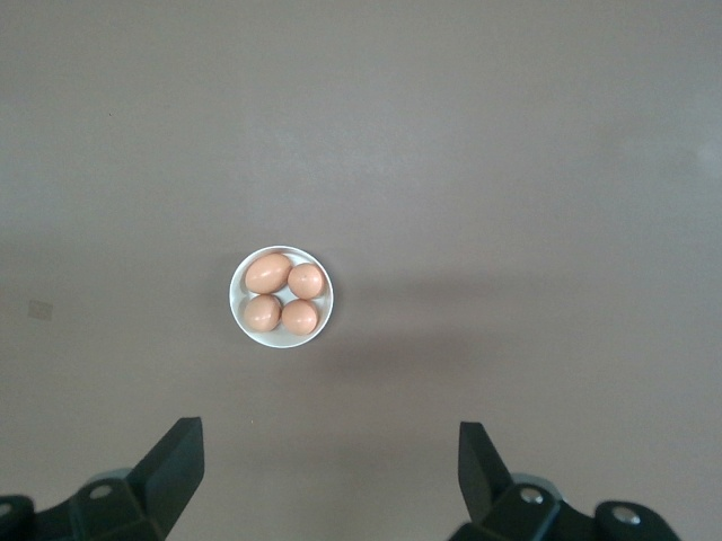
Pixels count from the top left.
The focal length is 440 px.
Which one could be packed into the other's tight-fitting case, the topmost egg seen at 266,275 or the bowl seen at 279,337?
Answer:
the topmost egg
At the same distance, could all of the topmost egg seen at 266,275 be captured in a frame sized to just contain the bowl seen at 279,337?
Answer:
yes
